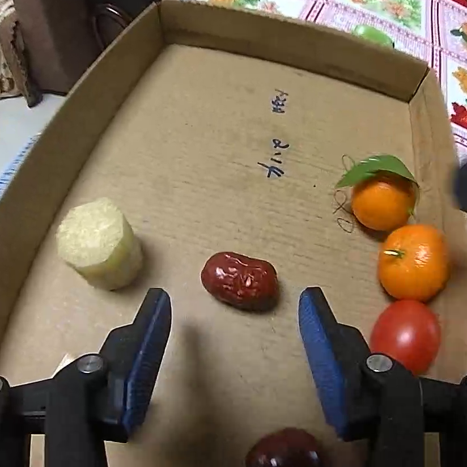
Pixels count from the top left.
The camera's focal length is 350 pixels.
how wide the red date at (246,283) is? Answer: 21 mm
How big is the red date at (246,283) along its longest side? Answer: 32 mm
Identify the one closer to the camera: the red date at (246,283) or the cardboard tray. Answer: The red date
